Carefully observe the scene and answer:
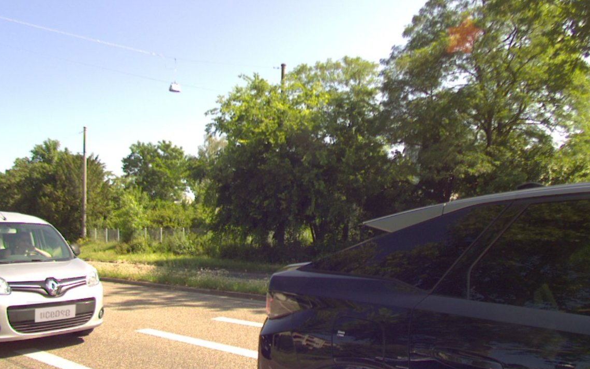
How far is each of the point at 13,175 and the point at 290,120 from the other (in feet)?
139

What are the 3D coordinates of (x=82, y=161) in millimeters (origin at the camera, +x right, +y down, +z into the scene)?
(-19866, -2147, 47538)

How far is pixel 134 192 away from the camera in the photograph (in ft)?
179

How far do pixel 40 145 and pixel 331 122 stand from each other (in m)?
45.2

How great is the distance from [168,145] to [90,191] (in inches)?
553

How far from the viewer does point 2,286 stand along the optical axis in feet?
19.8

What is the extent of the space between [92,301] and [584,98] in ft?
71.1

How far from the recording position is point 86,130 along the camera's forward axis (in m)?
48.0

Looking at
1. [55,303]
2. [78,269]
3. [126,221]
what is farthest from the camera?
[126,221]

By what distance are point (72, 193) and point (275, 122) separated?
108 feet

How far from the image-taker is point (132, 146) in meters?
63.3

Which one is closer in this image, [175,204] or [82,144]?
[82,144]

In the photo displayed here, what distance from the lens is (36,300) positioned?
19.4ft

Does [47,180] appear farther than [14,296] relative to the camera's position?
Yes

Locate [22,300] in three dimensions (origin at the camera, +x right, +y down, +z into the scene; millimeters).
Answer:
(-3213, 1324, 5821)

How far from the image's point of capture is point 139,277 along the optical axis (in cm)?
1394

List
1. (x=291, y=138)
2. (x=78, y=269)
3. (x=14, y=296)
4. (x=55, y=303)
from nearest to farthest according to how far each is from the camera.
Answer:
(x=14, y=296) < (x=55, y=303) < (x=78, y=269) < (x=291, y=138)

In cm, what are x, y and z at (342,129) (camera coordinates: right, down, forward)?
(206, -233, 2307)

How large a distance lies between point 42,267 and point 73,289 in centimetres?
46

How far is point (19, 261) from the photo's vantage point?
21.4 ft

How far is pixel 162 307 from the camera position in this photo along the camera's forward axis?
10.00m

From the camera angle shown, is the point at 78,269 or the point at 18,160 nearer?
the point at 78,269

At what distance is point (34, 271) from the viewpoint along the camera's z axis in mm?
6321
